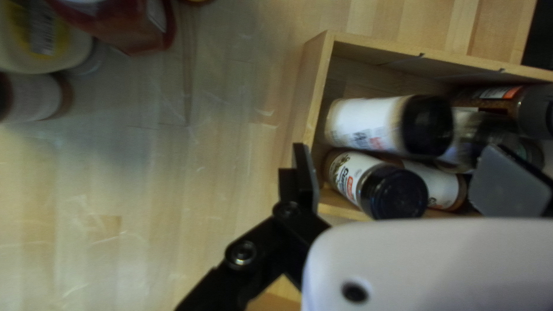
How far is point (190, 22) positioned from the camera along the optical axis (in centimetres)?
27.4

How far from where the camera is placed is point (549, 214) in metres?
0.114

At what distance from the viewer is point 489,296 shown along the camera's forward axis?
6.4cm

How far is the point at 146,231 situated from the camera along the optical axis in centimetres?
30.2

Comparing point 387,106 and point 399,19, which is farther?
point 399,19

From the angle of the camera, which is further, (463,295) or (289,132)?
(289,132)

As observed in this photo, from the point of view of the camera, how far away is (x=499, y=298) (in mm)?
64

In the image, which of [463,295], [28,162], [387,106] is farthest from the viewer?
[28,162]

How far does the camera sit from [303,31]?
29.4 cm

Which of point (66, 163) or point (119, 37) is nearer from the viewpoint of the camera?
point (119, 37)

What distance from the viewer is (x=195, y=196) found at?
30.4cm

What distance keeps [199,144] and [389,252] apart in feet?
0.786

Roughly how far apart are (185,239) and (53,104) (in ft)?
0.552

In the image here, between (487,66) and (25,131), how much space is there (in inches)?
15.23

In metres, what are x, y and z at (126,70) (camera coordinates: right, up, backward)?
(-0.129, 0.072, -0.272)

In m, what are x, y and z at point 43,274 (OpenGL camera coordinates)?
(-0.219, -0.119, -0.292)

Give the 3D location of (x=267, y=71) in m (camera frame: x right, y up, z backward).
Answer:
(-0.003, 0.078, -0.295)

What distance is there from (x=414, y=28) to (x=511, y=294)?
12.26 inches

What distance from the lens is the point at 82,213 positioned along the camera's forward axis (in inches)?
11.33

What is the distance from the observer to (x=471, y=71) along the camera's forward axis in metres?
0.249

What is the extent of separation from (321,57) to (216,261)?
229 mm

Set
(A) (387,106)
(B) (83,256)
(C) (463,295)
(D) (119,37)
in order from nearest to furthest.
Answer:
(C) (463,295) < (D) (119,37) < (A) (387,106) < (B) (83,256)

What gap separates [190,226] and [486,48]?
37.3 centimetres
